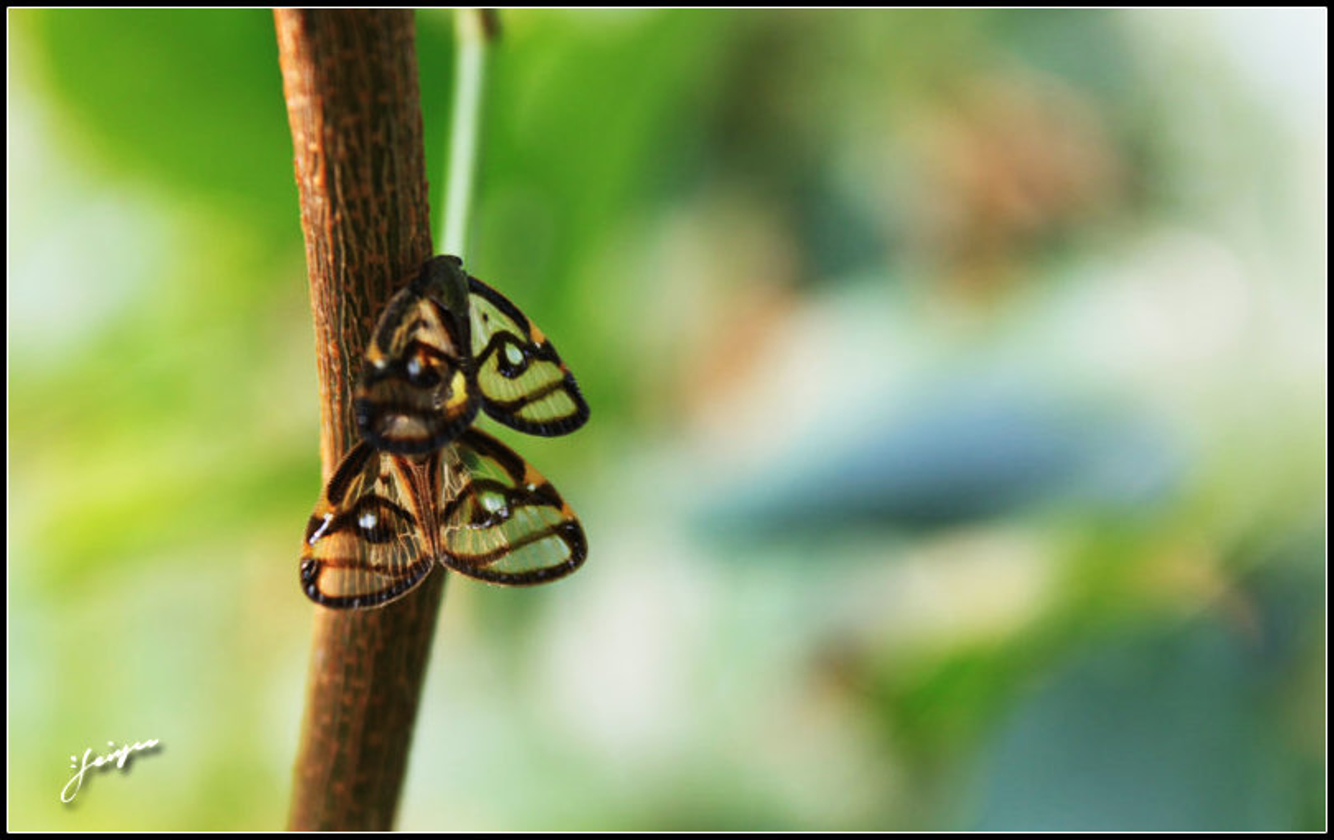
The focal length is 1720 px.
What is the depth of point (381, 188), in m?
0.086
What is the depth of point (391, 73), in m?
0.084
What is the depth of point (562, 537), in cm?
9.8
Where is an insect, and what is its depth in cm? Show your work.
Position in the image: (433, 524)
Endpoints: (305, 537), (572, 511)
Size in pixels = √((572 - 305)² + (537 - 511)²) = 268 px
Actual size ≈ 1.5 cm
Distance = focal length × actual size / size in pixels = 1720 × 1.5 / 268 = 9.6 cm
